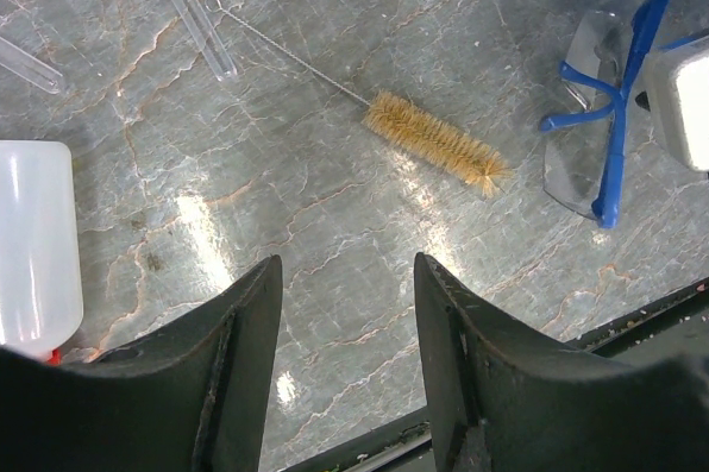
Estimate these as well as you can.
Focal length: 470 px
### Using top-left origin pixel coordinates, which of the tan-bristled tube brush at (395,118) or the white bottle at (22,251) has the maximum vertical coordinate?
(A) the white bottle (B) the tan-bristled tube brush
(A)

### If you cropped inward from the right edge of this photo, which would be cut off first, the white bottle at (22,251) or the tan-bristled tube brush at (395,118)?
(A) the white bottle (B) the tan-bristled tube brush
(B)

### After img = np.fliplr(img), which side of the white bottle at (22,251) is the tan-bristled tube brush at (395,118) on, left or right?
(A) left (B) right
(A)

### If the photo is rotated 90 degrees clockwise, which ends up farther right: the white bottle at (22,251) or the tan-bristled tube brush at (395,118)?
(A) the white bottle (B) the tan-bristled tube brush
(B)

